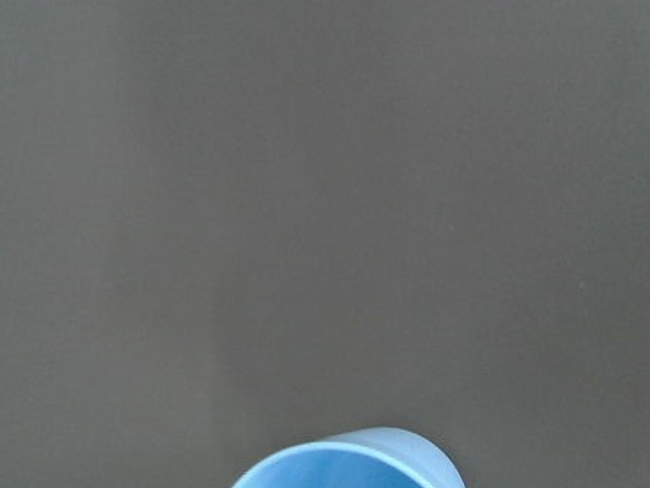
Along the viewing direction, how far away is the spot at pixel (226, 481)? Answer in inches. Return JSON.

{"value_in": 10.7}

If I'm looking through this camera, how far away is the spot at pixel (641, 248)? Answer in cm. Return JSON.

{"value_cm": 23.9}

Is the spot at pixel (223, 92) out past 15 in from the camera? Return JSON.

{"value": false}

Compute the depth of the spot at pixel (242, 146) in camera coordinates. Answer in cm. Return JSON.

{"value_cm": 28.1}

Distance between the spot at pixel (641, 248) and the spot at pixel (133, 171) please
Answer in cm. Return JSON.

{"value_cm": 20.2}

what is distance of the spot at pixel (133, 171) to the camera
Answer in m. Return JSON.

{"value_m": 0.294}

